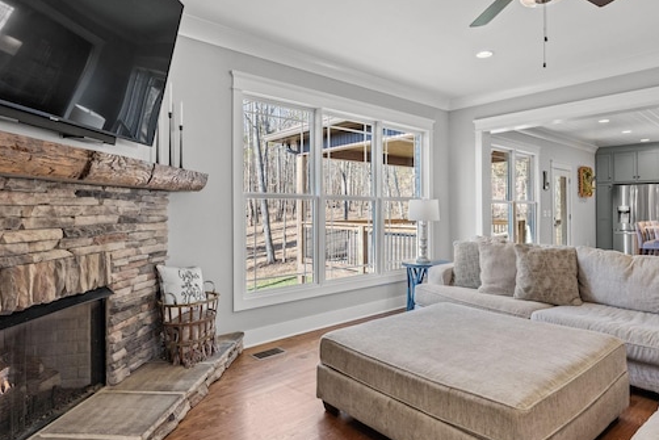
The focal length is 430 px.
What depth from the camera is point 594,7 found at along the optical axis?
3.08m

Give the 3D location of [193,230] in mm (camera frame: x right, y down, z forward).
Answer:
(-1058, 85, 3392)

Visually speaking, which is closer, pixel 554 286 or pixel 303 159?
pixel 554 286

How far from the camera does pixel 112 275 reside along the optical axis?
8.35 feet

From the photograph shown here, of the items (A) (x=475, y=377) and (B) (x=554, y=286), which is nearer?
(A) (x=475, y=377)

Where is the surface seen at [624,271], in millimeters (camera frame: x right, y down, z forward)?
(2159, 376, 3044)

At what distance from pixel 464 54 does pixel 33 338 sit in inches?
153

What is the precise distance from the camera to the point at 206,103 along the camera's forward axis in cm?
347

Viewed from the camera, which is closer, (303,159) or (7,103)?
(7,103)

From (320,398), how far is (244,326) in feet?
4.70

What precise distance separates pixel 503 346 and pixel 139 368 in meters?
2.20

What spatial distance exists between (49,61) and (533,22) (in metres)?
3.25

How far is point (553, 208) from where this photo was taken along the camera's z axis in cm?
744

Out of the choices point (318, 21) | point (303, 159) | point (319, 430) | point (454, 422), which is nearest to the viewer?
point (454, 422)

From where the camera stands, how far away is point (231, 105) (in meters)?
3.60

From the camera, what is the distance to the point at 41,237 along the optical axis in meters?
2.12

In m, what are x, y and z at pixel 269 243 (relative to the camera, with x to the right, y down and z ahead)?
(-0.54, 0.22, 3.95)

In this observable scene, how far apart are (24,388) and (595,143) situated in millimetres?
9540

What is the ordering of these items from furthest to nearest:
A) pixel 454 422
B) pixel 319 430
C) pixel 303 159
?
pixel 303 159, pixel 319 430, pixel 454 422

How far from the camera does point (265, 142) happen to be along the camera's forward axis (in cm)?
393

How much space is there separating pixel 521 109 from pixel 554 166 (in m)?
3.09

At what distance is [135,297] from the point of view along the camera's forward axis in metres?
2.77

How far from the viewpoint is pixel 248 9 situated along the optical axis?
3.19 m
